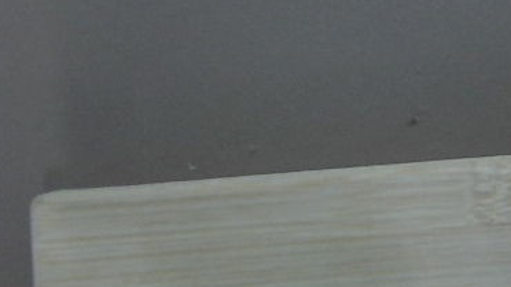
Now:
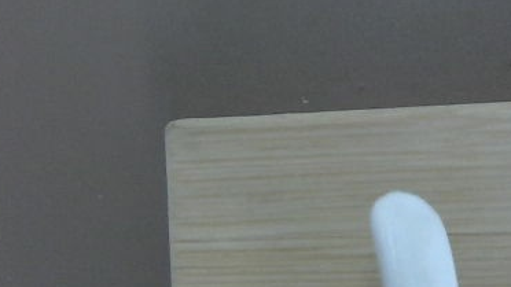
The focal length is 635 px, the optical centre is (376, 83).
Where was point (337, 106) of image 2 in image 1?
[226, 172]
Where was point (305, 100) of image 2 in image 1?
[191, 167]
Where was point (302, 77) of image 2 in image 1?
[188, 142]
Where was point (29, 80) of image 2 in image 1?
out of view
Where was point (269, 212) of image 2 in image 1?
out of view
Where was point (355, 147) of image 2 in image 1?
[242, 219]
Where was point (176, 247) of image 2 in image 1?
out of view
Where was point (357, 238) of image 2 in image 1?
out of view
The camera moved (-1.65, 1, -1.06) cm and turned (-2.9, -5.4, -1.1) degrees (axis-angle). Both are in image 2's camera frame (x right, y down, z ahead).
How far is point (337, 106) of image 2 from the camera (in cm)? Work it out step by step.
In image 1: (226, 172)
Lens distortion: small
With the camera's turn undone = (226, 172) rotated by (2.9, 5.4, 1.1) degrees = (287, 136)
Shift in x = 287 - 337 = -50 px
Pixels from centre = 287 - 376 = -89 px
Depth = (focal length * move right - pixels from centre * move ahead) / shift = (635 * (-1.65) - (-89) * (-1.06)) / (-50) = (-1047.75 - 94.34) / (-50) = -1142.09 / (-50) = 22.8 cm
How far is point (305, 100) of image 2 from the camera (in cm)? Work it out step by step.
In image 1: (191, 167)
Lens distortion: small
With the camera's turn undone = (191, 167) rotated by (2.9, 5.4, 1.1) degrees = (254, 130)
Shift in x = 254 - 305 = -51 px
Pixels from centre = 254 - 376 = -122 px
Depth = (focal length * move right - pixels from centre * move ahead) / shift = (635 * (-1.65) - (-122) * (-1.06)) / (-51) = (-1047.75 - 129.32) / (-51) = -1177.07 / (-51) = 23.1 cm
